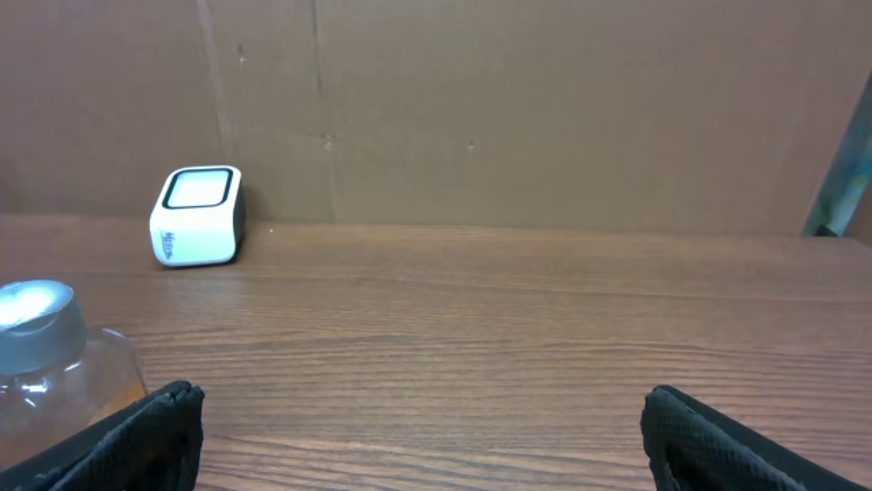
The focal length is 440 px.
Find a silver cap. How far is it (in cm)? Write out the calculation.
Location: (44, 333)
Edge pixels: (43, 280), (43, 368)
Span in the image = 368 - 280 = 88 px
Actual span ≈ 3.5 cm
Depth = focal length · actual span / span in the image = 440 · 3.5 / 88 = 17.5 cm
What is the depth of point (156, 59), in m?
0.567
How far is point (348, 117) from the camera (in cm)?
58.4
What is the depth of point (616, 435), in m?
0.306
